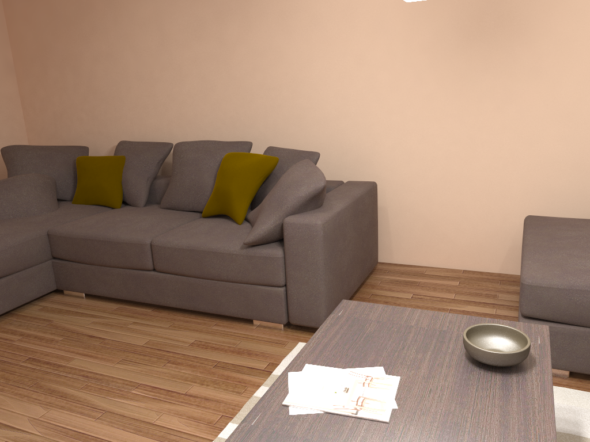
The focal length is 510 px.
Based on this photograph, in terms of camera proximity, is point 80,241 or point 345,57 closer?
point 80,241

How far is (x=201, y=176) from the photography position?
4.12 metres

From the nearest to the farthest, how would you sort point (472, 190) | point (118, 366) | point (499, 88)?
1. point (118, 366)
2. point (499, 88)
3. point (472, 190)

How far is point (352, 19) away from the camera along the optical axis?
158 inches

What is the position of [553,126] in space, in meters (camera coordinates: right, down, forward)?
(1.84, -0.67, 3.64)

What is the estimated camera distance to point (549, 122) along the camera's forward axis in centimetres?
364

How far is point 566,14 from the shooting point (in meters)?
3.44

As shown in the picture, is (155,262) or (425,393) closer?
(425,393)

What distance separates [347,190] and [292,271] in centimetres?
91

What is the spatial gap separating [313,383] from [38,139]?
5.22 meters

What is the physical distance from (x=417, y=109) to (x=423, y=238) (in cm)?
105

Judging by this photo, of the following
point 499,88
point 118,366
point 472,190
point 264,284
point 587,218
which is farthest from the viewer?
point 472,190

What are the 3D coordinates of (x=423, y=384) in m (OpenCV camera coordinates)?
(0.42, 0.54, 1.67)

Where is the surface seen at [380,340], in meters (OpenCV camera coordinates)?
(0.33, 0.46, 1.97)

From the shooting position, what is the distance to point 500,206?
3.92m

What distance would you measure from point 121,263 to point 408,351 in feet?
8.10

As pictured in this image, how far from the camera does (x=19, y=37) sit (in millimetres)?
5478

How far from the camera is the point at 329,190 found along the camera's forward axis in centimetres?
397

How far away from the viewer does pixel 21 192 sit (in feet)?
14.1

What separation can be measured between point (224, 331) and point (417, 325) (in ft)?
5.26

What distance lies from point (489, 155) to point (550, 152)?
1.35 ft

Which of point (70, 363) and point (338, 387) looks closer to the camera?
point (338, 387)

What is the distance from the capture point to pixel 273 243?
130 inches
